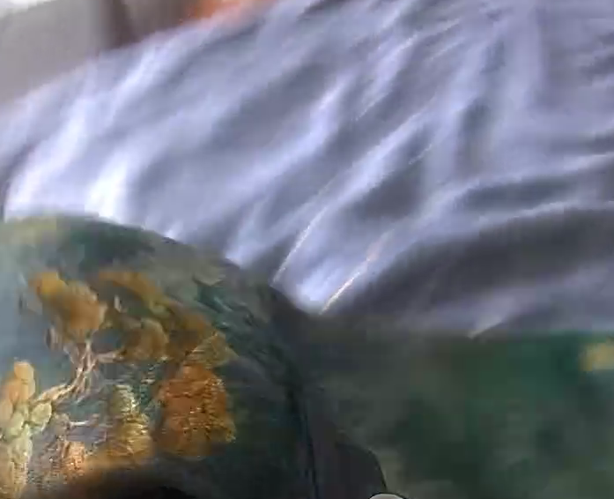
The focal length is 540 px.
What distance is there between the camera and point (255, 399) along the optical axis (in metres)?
0.082

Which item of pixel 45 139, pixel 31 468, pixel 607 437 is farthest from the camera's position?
pixel 45 139

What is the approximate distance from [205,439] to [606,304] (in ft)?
1.143

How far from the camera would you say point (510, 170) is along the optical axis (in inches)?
19.62

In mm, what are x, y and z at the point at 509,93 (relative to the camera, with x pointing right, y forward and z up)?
(277, 682, 210)

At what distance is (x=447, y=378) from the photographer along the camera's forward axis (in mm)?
266

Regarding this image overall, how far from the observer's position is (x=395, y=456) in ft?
0.731

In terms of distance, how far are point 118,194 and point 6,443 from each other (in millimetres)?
440

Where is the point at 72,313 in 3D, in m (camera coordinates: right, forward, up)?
(-0.038, 0.083, -0.010)

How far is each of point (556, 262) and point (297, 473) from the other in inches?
13.84

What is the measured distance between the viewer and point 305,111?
0.628 metres

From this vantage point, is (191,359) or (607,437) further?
(607,437)

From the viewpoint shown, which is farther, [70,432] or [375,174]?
[375,174]

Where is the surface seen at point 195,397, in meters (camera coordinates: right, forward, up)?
(-0.016, 0.076, -0.022)

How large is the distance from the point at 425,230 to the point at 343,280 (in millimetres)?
73

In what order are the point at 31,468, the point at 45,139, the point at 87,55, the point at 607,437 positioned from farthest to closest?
the point at 87,55 → the point at 45,139 → the point at 607,437 → the point at 31,468

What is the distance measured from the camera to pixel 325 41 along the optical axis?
34.68 inches

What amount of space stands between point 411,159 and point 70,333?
472 millimetres

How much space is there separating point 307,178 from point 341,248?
0.416 ft

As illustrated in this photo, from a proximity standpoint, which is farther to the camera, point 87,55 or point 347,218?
point 87,55

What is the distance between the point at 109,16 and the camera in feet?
6.394

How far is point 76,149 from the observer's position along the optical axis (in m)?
0.574

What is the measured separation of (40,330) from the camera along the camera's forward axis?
0.265 feet
